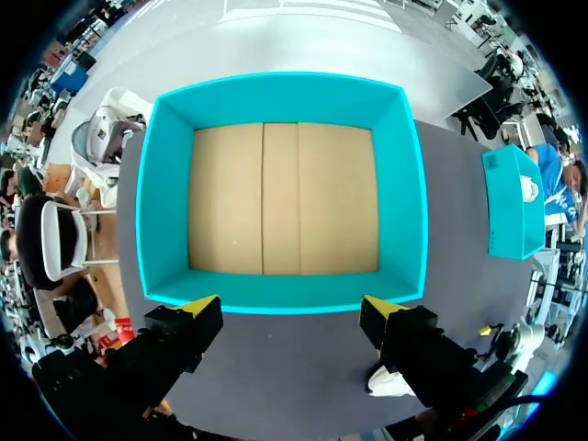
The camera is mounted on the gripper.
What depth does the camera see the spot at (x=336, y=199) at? 33.3cm
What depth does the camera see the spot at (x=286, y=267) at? 33.2cm
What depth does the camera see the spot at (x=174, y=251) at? 28.1cm
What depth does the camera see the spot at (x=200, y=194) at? 33.1cm
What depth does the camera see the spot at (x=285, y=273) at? 33.2cm
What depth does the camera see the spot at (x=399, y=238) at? 26.4cm
